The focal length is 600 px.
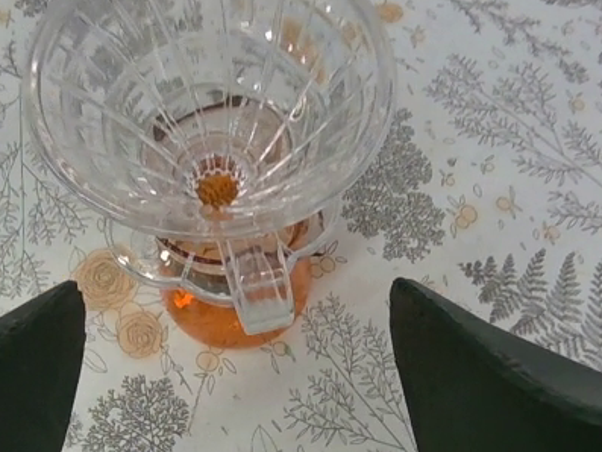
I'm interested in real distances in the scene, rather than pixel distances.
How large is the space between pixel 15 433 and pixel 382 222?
298 millimetres

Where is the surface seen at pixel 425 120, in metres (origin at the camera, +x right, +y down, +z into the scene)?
(0.083, -0.071, 0.409)

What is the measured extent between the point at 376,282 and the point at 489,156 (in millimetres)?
117

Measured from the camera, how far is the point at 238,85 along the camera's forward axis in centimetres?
21.5

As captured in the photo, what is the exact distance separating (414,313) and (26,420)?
82mm

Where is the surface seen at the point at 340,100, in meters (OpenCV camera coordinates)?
(0.013, -0.041, 0.197)

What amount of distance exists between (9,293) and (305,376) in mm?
183

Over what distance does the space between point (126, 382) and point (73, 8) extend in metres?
0.222

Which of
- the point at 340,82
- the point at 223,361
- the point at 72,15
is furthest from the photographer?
the point at 223,361

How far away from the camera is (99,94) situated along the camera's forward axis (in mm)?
184

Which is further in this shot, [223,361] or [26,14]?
[26,14]

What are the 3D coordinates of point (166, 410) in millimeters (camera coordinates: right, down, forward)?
(-75, 103, 325)

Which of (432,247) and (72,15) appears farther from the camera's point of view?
(432,247)

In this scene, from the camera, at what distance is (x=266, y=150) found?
226 mm

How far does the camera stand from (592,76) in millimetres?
431

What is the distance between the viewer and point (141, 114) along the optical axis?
0.657 ft

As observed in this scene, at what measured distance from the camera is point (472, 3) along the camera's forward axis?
17.71 inches

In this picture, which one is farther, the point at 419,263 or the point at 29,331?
the point at 419,263

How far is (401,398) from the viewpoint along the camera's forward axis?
0.338 metres

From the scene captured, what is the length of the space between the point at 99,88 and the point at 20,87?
25.7 centimetres

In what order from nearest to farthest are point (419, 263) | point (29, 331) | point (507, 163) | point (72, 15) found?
point (29, 331) → point (72, 15) → point (419, 263) → point (507, 163)

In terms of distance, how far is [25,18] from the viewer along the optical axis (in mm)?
420

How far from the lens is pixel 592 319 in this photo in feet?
1.194
